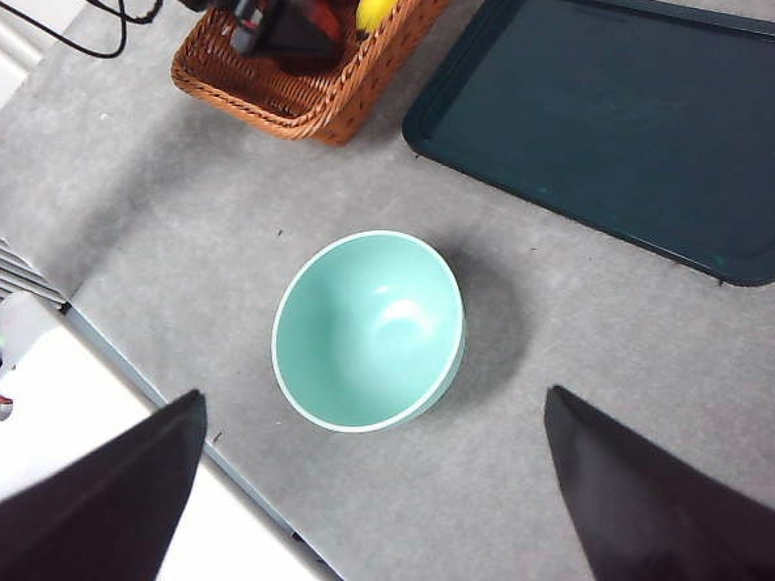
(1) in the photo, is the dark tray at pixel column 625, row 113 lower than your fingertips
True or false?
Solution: False.
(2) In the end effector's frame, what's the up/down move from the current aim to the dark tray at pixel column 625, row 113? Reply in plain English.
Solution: In end-effector coordinates, the vertical delta from the gripper's pointing axis to the dark tray is 1.0 inches up.
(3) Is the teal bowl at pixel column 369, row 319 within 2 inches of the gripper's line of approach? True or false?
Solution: False
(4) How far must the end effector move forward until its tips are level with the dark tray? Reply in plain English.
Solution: The along-axis distance from the fingertips to the dark tray works out to 11.1 inches.
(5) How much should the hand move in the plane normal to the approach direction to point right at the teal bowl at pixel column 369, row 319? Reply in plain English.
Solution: The in-plane displacement from the gripper axis to the teal bowl at pixel column 369, row 319 amounts to 0.2 inches to the left and 3.9 inches down.
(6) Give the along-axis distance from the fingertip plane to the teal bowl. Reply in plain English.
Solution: The axial distance from the jaws to the teal bowl is 9.4 inches.
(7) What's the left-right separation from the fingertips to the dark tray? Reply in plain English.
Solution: The arm's lateral step to align the jaws with the dark tray is 6.2 inches to the right.
